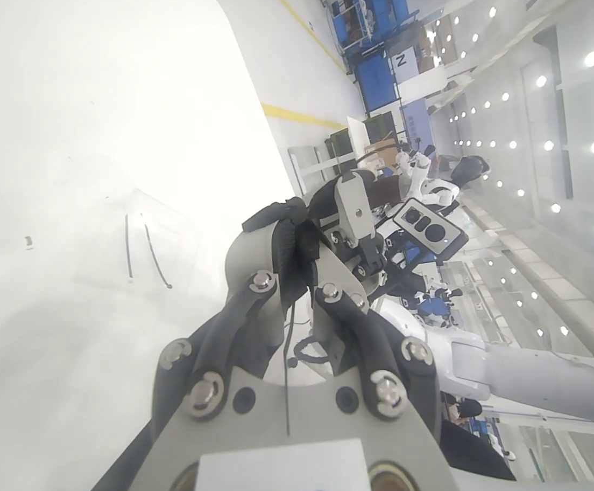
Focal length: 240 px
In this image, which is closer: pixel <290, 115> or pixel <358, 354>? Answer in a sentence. Pixel <358, 354> is nearer the lens.
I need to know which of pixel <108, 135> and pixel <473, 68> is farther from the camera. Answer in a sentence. The farther one is pixel <473, 68>.
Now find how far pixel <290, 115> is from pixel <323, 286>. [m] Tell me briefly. roughly 2.64m
